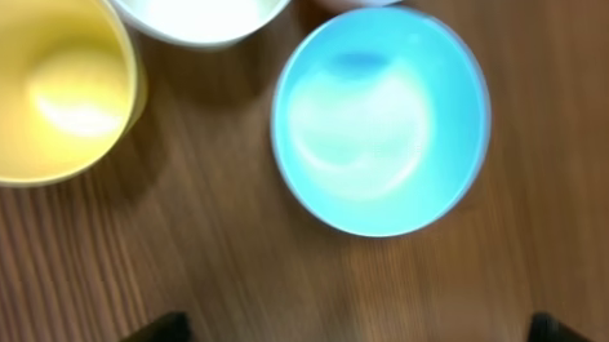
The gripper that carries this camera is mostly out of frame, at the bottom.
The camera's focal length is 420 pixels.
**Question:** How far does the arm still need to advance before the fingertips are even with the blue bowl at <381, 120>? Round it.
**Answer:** It's 19 cm.

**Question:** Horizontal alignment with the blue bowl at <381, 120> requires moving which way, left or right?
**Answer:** That's right.

